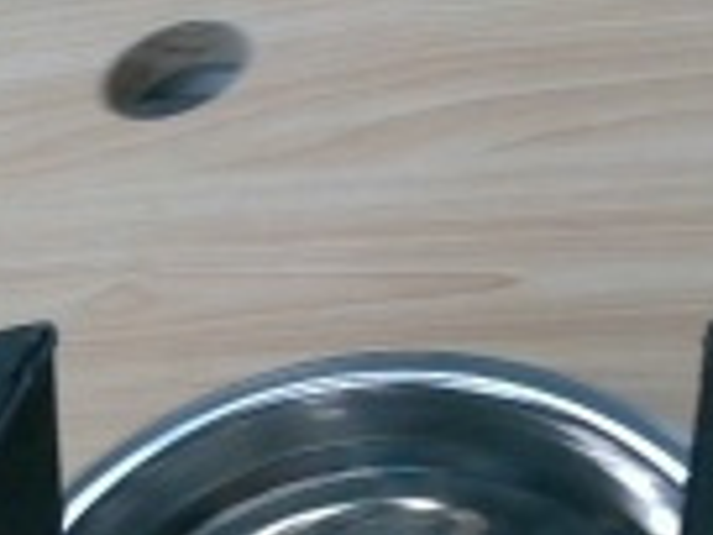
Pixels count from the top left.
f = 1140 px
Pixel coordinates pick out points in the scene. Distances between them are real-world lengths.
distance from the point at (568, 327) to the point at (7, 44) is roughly 240 mm
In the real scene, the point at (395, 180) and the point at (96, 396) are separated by 96 mm, point to point.
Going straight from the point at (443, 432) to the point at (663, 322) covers 80 mm.
